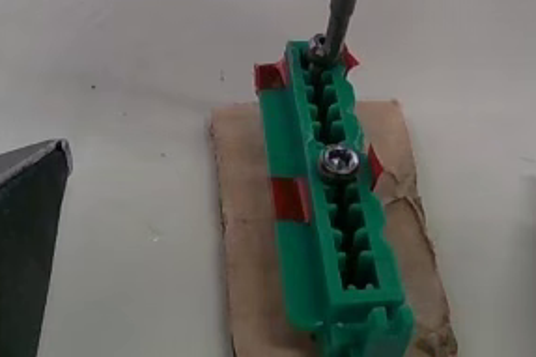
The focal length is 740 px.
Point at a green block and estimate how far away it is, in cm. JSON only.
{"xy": [340, 275], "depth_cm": 8.6}
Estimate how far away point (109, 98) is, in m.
0.124
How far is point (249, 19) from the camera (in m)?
0.139
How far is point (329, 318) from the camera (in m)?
0.083
